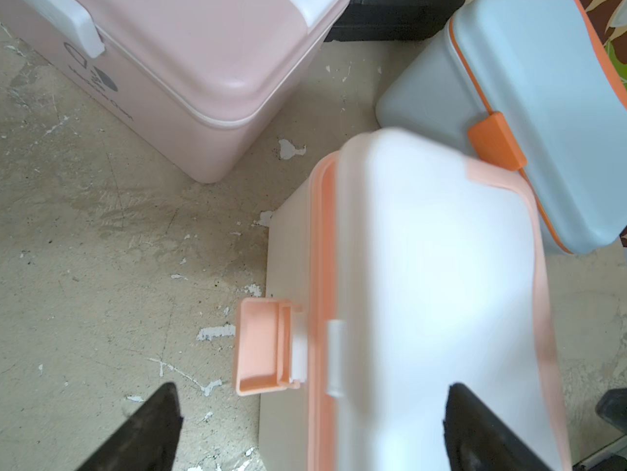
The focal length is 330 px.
Right now, the latch at [262, 349] is 7.9 cm from the gripper tips.
